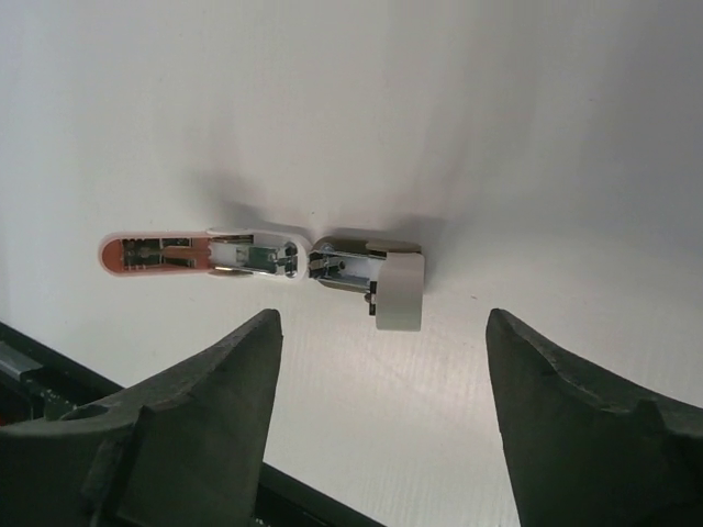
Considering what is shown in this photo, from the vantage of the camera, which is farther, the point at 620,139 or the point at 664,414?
the point at 620,139

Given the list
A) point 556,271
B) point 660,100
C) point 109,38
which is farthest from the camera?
point 109,38

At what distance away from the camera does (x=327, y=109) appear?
24.6cm

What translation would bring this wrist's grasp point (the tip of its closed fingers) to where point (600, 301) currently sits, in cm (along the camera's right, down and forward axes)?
(9.0, -0.2, 3.4)

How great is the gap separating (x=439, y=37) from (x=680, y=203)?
122 millimetres

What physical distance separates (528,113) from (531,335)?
0.12 m

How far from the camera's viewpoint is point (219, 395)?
0.09 metres

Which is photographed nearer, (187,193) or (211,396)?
(211,396)

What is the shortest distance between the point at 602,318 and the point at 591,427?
5.09 inches

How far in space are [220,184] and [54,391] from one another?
0.909 feet

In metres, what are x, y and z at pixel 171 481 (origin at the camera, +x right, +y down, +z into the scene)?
(-0.027, 0.034, 0.075)

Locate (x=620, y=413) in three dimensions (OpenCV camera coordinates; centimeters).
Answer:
(4.1, 2.3, 6.8)

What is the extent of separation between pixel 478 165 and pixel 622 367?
10.3 centimetres

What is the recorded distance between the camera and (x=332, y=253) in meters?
0.24

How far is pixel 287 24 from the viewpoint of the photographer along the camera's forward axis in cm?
25.3

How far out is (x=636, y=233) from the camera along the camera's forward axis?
173mm

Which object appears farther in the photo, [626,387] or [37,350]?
[37,350]

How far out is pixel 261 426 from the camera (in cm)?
12.6

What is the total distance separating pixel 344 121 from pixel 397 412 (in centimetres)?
15.2

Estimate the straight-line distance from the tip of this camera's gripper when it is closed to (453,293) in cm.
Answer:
7.9

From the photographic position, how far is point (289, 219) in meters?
0.27

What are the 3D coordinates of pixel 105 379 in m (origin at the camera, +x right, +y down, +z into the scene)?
(-0.199, 0.094, 0.400)

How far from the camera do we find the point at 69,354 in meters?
0.42

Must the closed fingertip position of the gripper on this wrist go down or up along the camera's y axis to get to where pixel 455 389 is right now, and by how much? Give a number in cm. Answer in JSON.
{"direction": "down", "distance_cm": 4.3}

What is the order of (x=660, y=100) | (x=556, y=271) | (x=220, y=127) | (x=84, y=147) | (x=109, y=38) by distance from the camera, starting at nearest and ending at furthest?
(x=660, y=100) < (x=556, y=271) < (x=220, y=127) < (x=109, y=38) < (x=84, y=147)

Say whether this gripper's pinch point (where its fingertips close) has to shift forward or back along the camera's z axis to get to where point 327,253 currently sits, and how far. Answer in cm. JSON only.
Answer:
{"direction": "forward", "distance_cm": 9.1}

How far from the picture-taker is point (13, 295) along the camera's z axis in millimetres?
466
